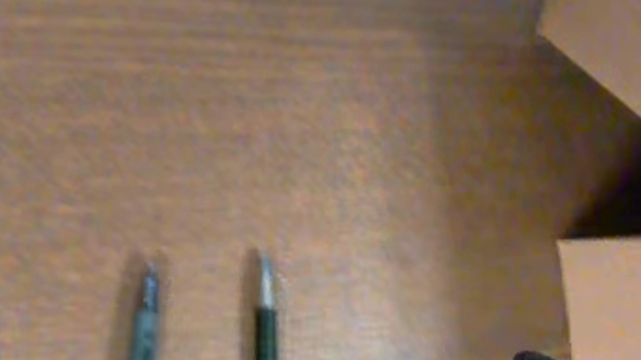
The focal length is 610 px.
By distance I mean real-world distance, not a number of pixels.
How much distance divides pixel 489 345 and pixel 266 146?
13.5 cm

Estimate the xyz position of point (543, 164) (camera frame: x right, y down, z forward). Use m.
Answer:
(0.104, -0.007, 0.315)

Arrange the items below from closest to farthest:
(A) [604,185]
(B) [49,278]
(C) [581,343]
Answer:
(B) [49,278], (C) [581,343], (A) [604,185]

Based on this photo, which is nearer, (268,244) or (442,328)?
(268,244)

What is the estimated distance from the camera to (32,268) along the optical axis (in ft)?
0.75

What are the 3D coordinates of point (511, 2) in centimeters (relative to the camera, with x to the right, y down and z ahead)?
(9.2, -8.7, 32.0)

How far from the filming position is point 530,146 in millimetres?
313

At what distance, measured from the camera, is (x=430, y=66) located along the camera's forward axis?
300mm

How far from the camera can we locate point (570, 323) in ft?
1.01

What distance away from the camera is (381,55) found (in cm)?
29.3

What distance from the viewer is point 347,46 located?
0.942 ft

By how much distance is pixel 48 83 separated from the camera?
0.24 metres

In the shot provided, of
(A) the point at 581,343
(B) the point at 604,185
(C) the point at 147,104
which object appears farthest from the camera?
(B) the point at 604,185

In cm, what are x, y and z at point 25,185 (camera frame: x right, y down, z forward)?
(-11.9, 0.2, 23.2)

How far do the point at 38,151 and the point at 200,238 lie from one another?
76 millimetres

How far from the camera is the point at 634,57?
264 millimetres

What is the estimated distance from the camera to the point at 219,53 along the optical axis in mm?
266

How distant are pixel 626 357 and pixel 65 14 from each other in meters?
0.27

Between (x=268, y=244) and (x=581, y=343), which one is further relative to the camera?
(x=581, y=343)

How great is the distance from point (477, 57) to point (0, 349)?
250 millimetres

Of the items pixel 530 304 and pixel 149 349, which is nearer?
pixel 149 349

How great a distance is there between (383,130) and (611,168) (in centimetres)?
12.0

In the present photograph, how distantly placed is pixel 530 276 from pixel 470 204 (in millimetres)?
44
